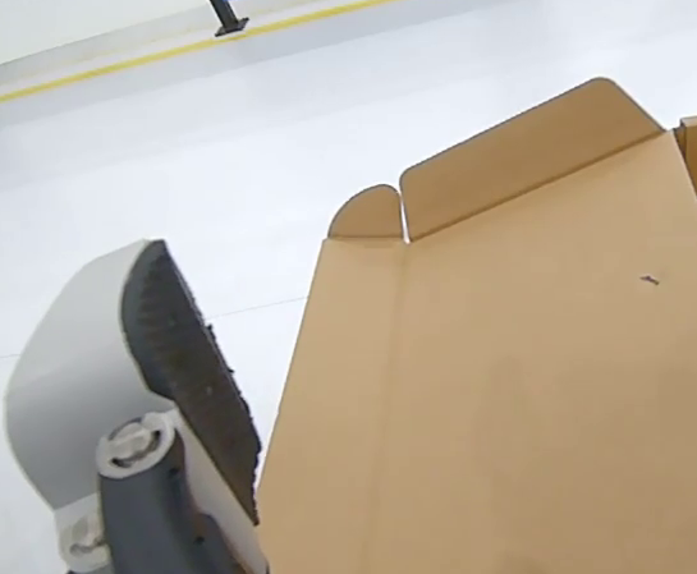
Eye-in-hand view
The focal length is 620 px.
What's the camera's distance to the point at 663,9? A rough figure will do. 1.85 m
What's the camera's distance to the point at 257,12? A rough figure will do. 2.98 m
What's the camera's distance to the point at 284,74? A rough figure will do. 2.43 m
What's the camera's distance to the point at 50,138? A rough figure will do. 2.68 m
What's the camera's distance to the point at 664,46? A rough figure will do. 1.71 m
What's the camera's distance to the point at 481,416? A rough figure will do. 0.32 m
